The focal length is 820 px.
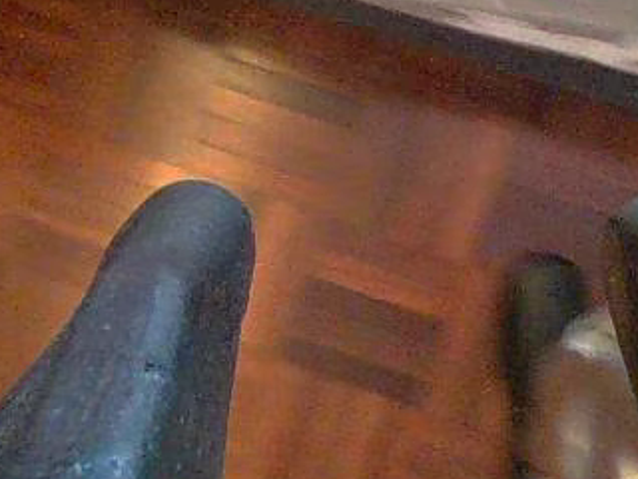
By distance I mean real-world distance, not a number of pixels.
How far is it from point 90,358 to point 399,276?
0.61m

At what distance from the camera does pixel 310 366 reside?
684 millimetres

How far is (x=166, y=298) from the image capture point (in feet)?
0.24

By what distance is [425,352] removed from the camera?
2.205 feet

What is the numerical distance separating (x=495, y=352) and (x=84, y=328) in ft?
2.05

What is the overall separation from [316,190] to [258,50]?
0.432 ft

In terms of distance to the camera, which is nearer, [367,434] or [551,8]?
[551,8]

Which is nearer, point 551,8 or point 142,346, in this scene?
point 142,346

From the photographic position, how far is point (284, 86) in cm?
68.5

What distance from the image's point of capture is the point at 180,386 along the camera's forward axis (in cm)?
6.7

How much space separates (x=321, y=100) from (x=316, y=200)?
0.281 ft

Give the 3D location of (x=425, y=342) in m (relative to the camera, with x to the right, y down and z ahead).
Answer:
(0.089, 0.085, 0.672)

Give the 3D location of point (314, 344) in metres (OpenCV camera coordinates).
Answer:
(-0.005, 0.087, 0.684)

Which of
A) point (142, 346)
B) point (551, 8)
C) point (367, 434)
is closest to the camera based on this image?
point (142, 346)

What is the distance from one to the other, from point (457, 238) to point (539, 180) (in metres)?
0.08

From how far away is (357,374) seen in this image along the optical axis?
2.229 feet

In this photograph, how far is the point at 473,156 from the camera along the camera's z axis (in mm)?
665

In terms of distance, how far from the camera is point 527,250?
2.168 ft

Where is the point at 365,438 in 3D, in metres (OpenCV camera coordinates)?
(0.039, 0.165, 0.678)

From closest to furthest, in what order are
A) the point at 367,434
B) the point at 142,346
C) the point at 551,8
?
the point at 142,346 < the point at 551,8 < the point at 367,434

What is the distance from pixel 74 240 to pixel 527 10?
465 mm

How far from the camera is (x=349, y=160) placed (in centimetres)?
67.8
